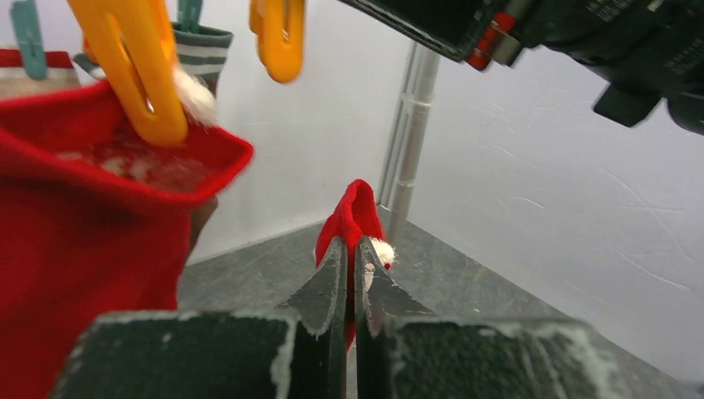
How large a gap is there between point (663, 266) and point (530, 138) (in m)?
0.31

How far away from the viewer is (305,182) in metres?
0.78

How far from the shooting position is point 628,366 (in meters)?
0.60

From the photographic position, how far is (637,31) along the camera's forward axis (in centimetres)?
14.0

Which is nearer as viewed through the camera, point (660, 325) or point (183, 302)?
point (183, 302)

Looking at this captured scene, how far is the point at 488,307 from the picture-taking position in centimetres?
67.2

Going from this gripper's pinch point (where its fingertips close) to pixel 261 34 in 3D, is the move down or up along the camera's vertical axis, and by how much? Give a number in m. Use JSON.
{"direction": "up", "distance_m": 0.076}

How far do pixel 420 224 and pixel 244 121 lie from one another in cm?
50.9

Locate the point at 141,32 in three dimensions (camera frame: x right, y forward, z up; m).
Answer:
(-0.054, 0.088, 0.042)

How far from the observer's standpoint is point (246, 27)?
0.56 meters

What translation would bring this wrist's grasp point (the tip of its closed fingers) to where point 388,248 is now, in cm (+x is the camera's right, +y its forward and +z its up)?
(1.5, 0.5, -0.2)

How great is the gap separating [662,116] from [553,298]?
0.38 meters

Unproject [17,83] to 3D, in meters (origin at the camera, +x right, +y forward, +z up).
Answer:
(-0.285, 0.298, 0.098)

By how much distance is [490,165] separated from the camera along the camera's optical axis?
0.77 metres

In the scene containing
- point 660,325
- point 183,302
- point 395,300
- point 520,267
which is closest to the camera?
point 395,300

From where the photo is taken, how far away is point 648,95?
178 millimetres

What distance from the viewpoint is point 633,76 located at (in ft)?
0.54

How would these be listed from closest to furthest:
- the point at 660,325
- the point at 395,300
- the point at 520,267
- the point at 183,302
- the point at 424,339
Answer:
the point at 424,339 < the point at 395,300 < the point at 183,302 < the point at 660,325 < the point at 520,267

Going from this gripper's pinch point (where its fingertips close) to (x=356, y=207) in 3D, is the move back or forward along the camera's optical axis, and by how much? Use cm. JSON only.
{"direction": "forward", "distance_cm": 2.1}

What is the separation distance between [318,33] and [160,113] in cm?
62.3

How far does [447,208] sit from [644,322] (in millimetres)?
427

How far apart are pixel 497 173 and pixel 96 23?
769 millimetres

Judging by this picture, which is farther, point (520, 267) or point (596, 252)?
point (520, 267)

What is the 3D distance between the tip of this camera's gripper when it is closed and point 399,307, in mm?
71

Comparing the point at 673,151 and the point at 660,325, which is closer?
the point at 673,151

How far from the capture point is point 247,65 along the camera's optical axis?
58.5cm

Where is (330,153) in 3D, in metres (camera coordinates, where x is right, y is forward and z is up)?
(-0.060, 0.800, 0.105)
